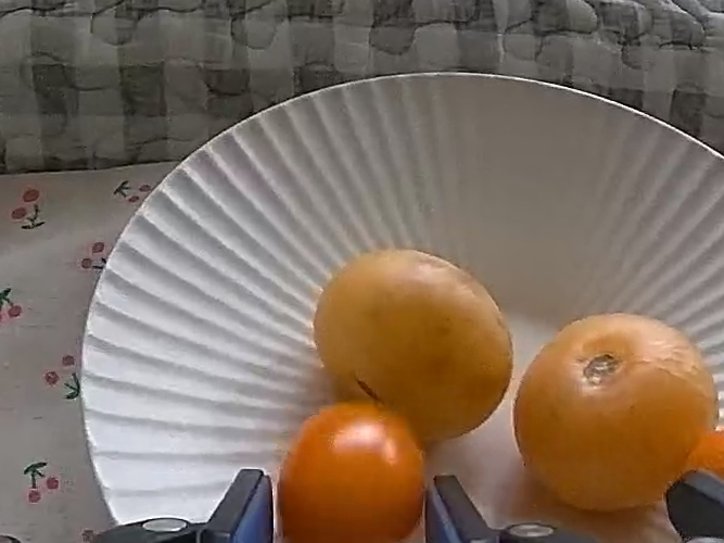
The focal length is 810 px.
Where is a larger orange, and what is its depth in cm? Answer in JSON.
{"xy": [613, 408], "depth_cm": 17.5}
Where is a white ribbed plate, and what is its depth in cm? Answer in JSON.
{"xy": [589, 173], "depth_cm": 25.0}
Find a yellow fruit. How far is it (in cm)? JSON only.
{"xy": [413, 341], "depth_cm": 18.3}
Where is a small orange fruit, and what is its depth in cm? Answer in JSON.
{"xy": [353, 488], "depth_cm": 14.1}
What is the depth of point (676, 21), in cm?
29.4
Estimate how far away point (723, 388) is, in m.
0.209
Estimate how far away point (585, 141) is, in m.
0.252
